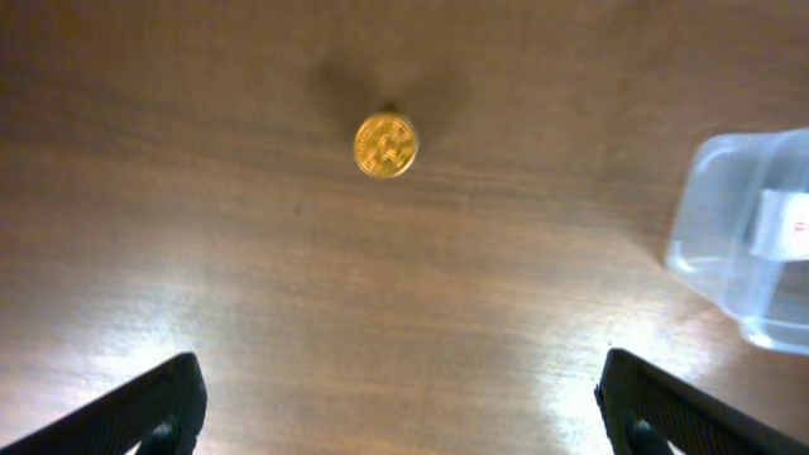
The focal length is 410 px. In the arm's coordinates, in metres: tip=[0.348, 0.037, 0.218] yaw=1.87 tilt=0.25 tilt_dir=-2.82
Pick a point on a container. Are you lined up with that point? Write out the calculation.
Container: at (756, 169)
Going straight down, the gripper lands at: (406, 211)
Error right in the picture: about 0.266 m
Error up in the picture: about 0.036 m
Picture right, in the arm's axes = (cos(yaw), sin(yaw)) = (cos(1.87), sin(1.87)) = (-0.295, 0.956)
Picture up, in the arm's axes = (-sin(yaw), cos(yaw)) = (-0.956, -0.295)
Move = error right * picture right + error up * picture up = 0.266 * (-0.295, 0.956) + 0.036 * (-0.956, -0.295) = (-0.113, 0.244) m
Goal = tip + move = (0.348, 0.037) + (-0.113, 0.244) = (0.235, 0.281) m
Distance to move = sqrt((-0.113)^2 + 0.244^2) = 0.269 m
Lined up (within 0.02 m)? 0.269 >= 0.02, so no
